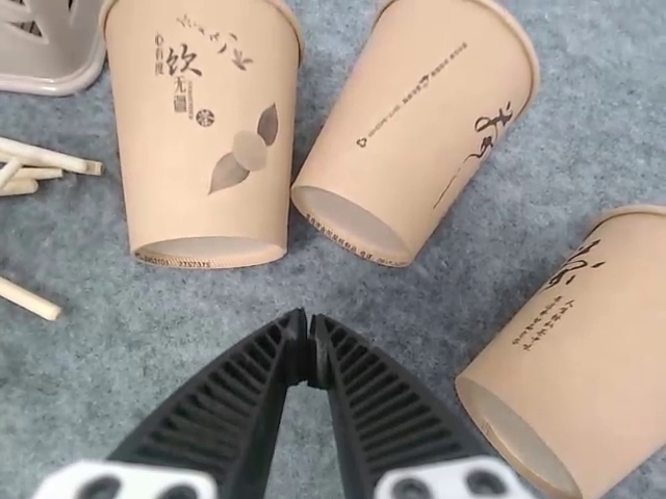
checking depth order, the spot at (372, 181) or the spot at (403, 292) nearer the camera?
Answer:
The spot at (372, 181), by the look of it.
Can you tell if the spot at (179, 166) is more than 0.08 meters away from the camera? (yes/no)
Answer:
Yes
Could you estimate how far the spot at (204, 151) is from the camera? Use meters.
Answer:
Looks like 0.143 meters.
Not the pixel distance, the real one: how far is the spot at (204, 151) from the spot at (93, 225)? Use meters.
Answer:
They're about 0.073 meters apart.
From where this photo was taken, how far away is the spot at (252, 257)? Use meters.
Answer:
Looks like 0.173 meters.
Pick the nearer of the spot at (93, 225) and the spot at (444, 72).
Answer:
The spot at (444, 72) is closer to the camera.
Quick check: how far is the spot at (252, 257) from the spot at (444, 72)? Use meters.
Answer:
I get 0.092 meters.
The spot at (179, 166) to the spot at (372, 181), how far? Use meters.
Answer:
Just about 0.059 meters.
